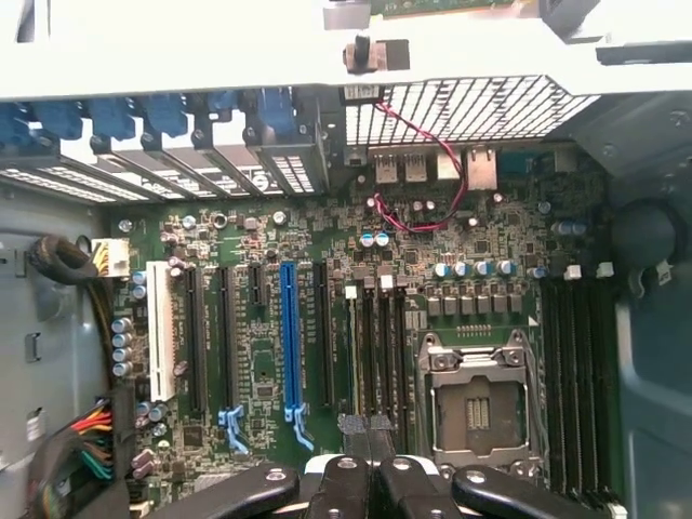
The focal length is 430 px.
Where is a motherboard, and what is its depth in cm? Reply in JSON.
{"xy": [277, 318], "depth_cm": 27.6}
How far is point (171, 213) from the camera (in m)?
0.28
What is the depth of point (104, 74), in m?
0.13
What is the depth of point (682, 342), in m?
0.23
